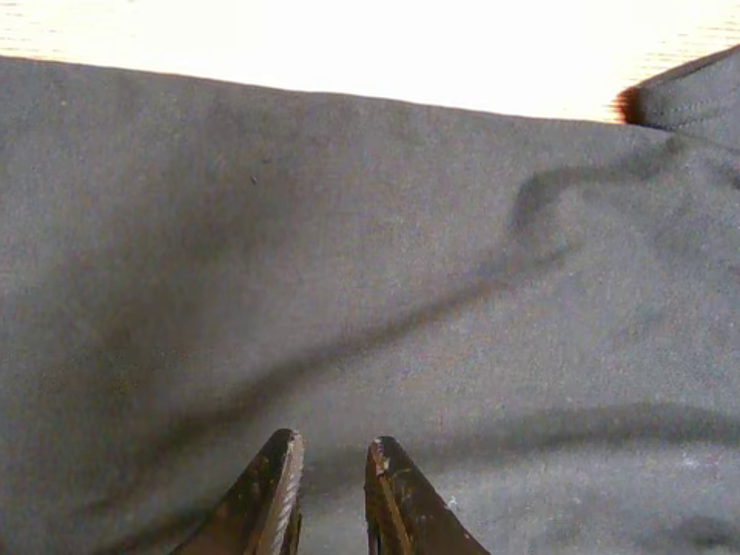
distance from camera to the point at x=315, y=321:
18.1 centimetres
straight-line distance the point at x=648, y=318 to the point at x=426, y=529:
18.6 centimetres
the point at x=474, y=100 or the point at x=389, y=475 nearer camera:
The point at x=389, y=475
depth reading for the point at x=648, y=318:
21.1 centimetres
